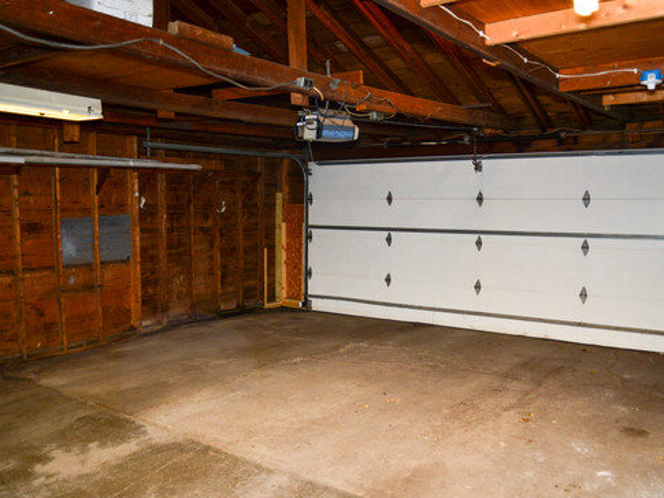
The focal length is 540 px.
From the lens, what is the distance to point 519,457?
10.7 ft

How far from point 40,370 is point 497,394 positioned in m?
4.12

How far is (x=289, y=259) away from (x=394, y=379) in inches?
147

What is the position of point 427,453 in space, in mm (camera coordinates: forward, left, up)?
(3362, -596, -1265)

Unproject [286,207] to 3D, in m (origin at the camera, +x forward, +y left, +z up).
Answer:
(8.06, 0.66, 0.62)

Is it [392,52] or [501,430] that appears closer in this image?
[501,430]

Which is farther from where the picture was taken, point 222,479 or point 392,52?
point 392,52

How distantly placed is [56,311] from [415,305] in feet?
13.4

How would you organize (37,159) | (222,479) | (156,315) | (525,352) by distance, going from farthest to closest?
(156,315) > (525,352) > (37,159) > (222,479)

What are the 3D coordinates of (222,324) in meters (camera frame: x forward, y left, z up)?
(6.90, 1.36, -0.95)

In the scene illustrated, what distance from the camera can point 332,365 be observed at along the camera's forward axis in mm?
5164

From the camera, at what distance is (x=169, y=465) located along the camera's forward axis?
3277mm

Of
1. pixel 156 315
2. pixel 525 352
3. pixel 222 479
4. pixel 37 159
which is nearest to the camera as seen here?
pixel 222 479

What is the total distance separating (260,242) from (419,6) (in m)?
5.65

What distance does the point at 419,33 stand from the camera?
5.13m

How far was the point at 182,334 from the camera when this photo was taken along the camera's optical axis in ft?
21.1

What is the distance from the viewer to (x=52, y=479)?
316 centimetres

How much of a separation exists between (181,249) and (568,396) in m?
4.70

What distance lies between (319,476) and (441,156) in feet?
15.1

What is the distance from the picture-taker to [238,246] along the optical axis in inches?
297

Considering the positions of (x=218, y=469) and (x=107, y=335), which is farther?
(x=107, y=335)

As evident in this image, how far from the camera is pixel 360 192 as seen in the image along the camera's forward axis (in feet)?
24.3

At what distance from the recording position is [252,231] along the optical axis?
7737 mm
